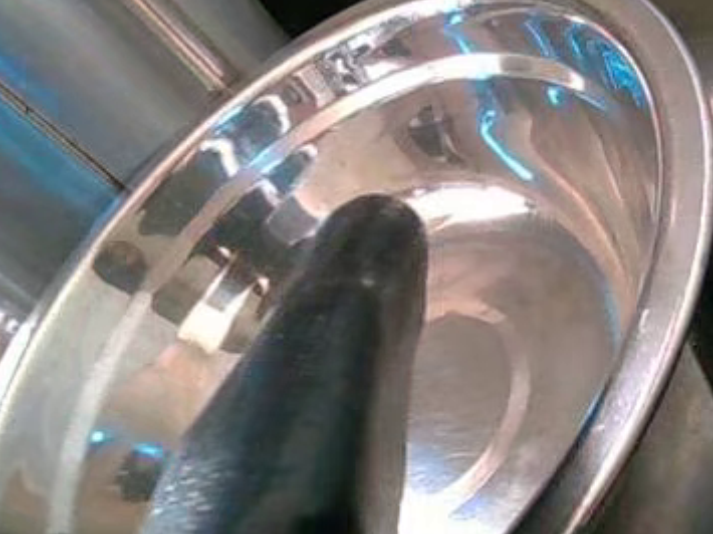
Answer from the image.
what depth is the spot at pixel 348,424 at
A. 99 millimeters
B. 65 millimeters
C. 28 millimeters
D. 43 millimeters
B. 65 millimeters
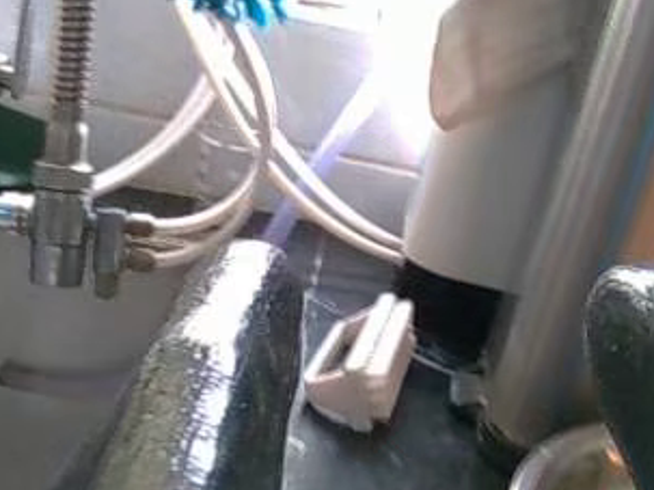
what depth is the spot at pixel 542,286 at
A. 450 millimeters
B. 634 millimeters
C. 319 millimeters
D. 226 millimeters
C. 319 millimeters
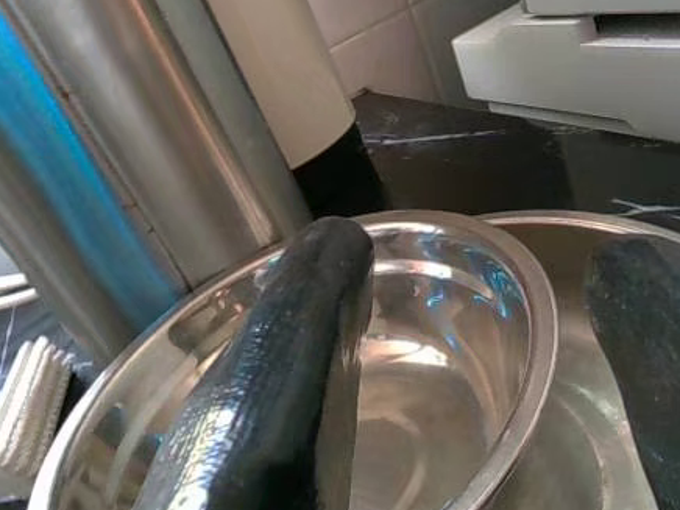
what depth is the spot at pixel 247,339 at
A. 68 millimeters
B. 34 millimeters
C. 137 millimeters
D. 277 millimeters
A. 68 millimeters
